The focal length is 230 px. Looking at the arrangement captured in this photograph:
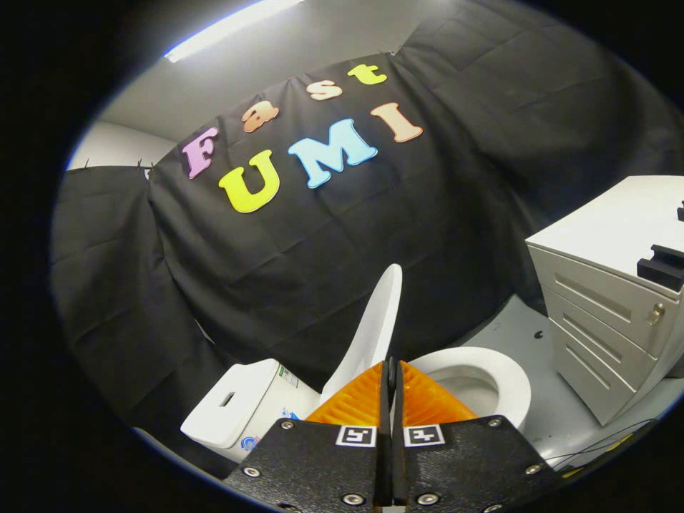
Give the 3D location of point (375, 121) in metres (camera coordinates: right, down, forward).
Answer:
(0.119, -0.768, 0.974)

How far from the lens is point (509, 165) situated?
0.738 meters

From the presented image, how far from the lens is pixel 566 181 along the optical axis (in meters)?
0.516

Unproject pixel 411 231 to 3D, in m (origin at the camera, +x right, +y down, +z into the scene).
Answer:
(0.301, -0.129, 0.998)

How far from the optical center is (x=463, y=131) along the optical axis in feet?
2.772

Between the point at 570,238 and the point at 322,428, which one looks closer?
the point at 322,428

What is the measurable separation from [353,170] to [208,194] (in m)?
0.745

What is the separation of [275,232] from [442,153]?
88.1cm

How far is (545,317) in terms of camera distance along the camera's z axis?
0.785 metres

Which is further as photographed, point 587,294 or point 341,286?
point 341,286

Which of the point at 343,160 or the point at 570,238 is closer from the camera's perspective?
the point at 570,238

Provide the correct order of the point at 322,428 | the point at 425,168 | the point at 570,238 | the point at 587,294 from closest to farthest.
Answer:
1. the point at 322,428
2. the point at 587,294
3. the point at 570,238
4. the point at 425,168

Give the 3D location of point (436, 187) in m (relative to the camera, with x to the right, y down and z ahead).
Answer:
(0.421, -0.376, 0.975)

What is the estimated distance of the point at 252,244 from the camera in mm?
1006

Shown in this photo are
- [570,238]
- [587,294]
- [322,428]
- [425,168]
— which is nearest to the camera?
[322,428]

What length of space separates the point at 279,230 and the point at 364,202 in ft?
1.302

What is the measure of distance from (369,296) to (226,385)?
0.728 m

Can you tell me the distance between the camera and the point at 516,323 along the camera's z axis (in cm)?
88.5

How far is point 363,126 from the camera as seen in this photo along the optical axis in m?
0.980

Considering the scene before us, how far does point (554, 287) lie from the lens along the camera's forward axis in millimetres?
339

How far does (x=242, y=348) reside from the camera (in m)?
0.949

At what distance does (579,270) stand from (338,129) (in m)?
1.134

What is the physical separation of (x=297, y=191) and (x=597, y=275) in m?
1.068
